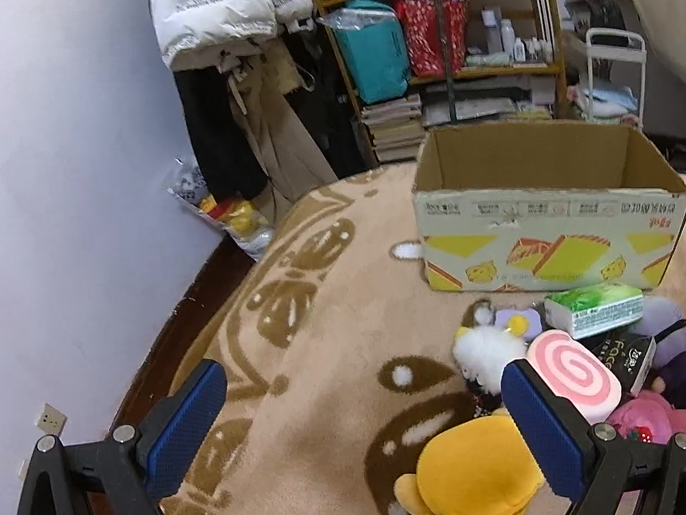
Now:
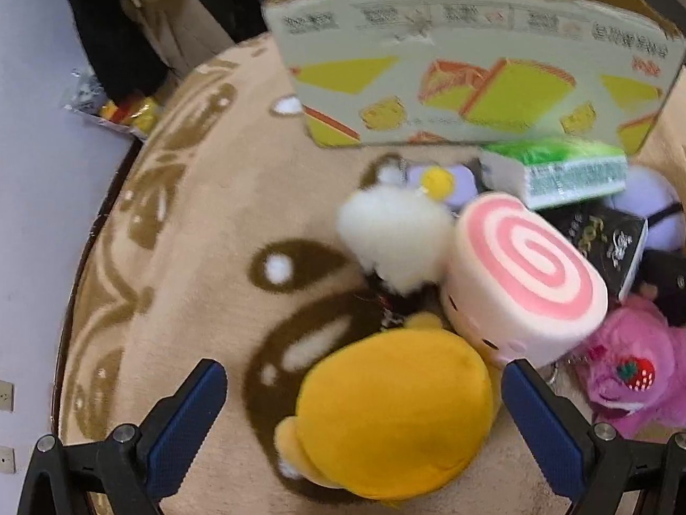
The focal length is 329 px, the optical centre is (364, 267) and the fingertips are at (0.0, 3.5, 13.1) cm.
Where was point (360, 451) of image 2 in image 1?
[457, 489]
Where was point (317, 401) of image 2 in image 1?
[430, 458]
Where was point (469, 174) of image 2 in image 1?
[537, 314]
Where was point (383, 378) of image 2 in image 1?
[477, 443]
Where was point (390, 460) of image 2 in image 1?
[477, 495]
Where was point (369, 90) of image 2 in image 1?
[475, 255]
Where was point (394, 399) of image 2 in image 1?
[483, 456]
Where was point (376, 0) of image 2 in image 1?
[486, 199]
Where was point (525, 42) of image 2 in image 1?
[577, 223]
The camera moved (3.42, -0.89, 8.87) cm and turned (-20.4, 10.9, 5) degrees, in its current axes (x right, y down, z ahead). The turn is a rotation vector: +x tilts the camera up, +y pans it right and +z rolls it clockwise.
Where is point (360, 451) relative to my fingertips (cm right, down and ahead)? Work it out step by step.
In image 1: (457, 489)
Lens distortion: too large to triangulate
Estimated depth ≈ 11.9 cm
Right of the camera ≈ -0.2 cm
Down from the camera ≈ 7.5 cm
From the fingertips = (right, down, depth) − fingertips = (-0.2, 7.5, 11.9) − (0.0, 3.5, 13.1) = (-0.2, 4.0, -1.2) cm
Would closing now pinch that exact spot? no
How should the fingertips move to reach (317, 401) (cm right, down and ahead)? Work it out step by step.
In image 1: (430, 458)
Lens distortion: too large to triangulate
Estimated depth ≈ 13.2 cm
Right of the camera ≈ -2.0 cm
Down from the camera ≈ 5.8 cm
From the fingertips = (right, down, depth) − fingertips = (-2.0, 5.8, 13.2) − (0.0, 3.5, 13.1) = (-2.0, 2.3, 0.1) cm
Would closing now pinch that exact spot? no
